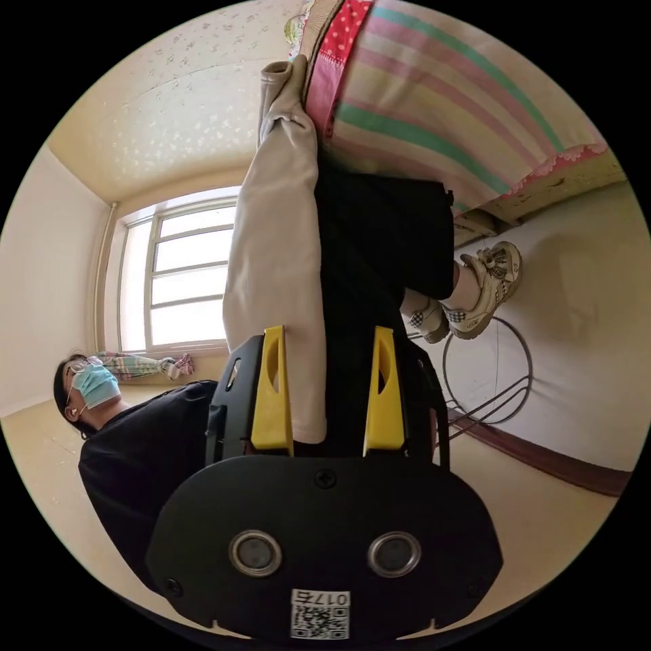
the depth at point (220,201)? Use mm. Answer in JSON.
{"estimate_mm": 1736}
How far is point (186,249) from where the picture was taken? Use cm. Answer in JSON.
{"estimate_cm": 173.2}
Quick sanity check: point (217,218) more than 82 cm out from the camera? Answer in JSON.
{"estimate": true}
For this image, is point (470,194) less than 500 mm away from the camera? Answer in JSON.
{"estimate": true}
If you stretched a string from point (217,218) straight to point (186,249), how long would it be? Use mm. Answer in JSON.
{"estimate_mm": 526}
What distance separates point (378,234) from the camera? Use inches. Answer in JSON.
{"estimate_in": 9.6}
